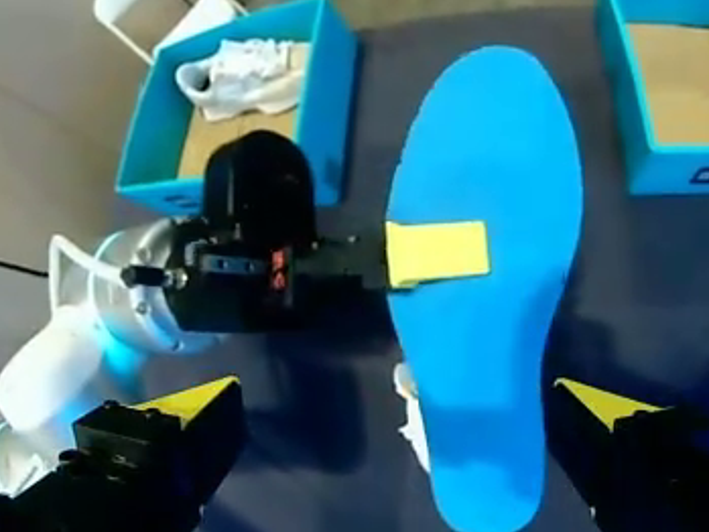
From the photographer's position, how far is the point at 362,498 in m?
0.542

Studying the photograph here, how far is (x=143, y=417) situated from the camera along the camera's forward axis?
0.272ft

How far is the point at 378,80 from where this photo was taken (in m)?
0.646

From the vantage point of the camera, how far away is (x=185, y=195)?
634 mm

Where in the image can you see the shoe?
(413, 421)

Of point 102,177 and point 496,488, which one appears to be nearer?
point 496,488

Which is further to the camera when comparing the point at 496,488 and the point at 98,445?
the point at 496,488

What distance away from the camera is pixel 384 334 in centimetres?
57.0

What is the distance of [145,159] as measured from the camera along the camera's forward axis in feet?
2.284

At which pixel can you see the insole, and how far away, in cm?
(504, 149), 17.1 cm

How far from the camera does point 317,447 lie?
0.579m

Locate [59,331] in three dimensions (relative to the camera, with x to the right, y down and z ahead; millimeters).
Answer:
(-229, 55, 273)

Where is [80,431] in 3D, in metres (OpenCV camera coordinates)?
(-0.059, 0.036, 0.072)

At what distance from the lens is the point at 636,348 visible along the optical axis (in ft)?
1.441

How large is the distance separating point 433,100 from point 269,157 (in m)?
0.096

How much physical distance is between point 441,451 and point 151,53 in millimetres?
2077

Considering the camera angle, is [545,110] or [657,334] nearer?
[545,110]

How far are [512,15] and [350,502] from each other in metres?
0.793

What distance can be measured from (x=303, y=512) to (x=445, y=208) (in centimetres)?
57.1
